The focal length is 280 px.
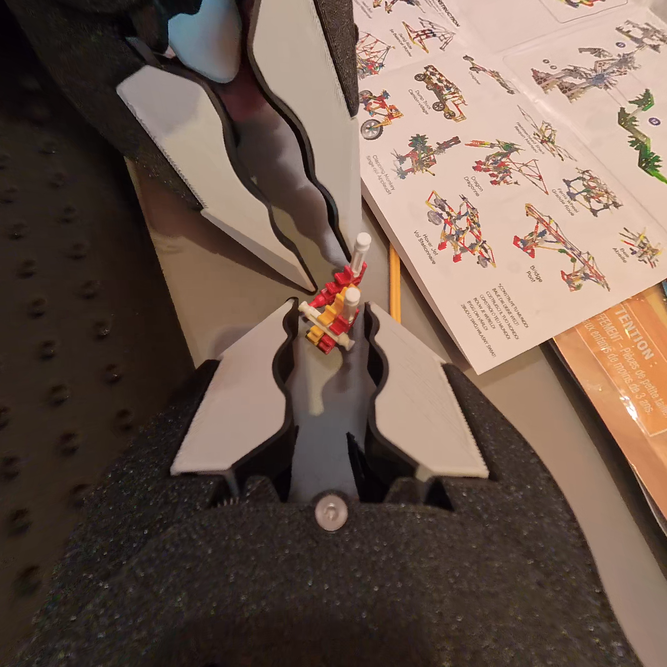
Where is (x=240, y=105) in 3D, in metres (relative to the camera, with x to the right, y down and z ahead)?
(-0.044, -0.107, 0.131)

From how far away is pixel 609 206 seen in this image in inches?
6.26

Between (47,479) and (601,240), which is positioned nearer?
(47,479)

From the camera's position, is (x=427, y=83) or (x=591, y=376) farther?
(x=427, y=83)

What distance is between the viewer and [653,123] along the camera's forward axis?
0.584 ft

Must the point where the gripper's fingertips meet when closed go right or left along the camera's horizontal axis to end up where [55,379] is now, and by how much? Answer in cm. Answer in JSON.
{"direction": "left", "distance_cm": 12.3}

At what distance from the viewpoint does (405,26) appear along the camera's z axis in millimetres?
190

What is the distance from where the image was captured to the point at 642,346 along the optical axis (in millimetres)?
140

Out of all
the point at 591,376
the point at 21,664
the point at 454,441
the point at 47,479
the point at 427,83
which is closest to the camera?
the point at 21,664

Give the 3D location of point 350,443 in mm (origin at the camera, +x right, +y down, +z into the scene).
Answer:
(9, 55, 139)

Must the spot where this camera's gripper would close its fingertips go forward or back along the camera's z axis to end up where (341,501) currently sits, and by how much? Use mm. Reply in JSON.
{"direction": "back", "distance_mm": 98}

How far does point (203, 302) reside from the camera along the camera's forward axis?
0.154 metres

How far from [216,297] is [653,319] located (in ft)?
0.768

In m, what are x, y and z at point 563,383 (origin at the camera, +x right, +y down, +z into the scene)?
(0.124, 0.027, 0.151)

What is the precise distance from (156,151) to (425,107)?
157 mm

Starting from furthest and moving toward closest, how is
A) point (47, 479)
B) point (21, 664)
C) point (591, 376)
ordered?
1. point (591, 376)
2. point (47, 479)
3. point (21, 664)

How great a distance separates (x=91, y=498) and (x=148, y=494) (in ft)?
0.279

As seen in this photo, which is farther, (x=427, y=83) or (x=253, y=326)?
(x=427, y=83)

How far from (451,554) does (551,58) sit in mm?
309

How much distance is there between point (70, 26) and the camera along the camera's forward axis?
80 mm

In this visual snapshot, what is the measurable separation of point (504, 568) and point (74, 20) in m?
0.165

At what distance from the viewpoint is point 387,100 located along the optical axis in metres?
0.172

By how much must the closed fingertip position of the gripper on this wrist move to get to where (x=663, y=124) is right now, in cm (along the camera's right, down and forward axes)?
(20.9, -11.8, 2.5)

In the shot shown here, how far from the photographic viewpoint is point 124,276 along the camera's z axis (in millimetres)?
139

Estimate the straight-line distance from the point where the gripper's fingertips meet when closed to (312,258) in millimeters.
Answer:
33

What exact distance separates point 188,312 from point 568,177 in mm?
231

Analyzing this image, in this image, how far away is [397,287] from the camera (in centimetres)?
15.5
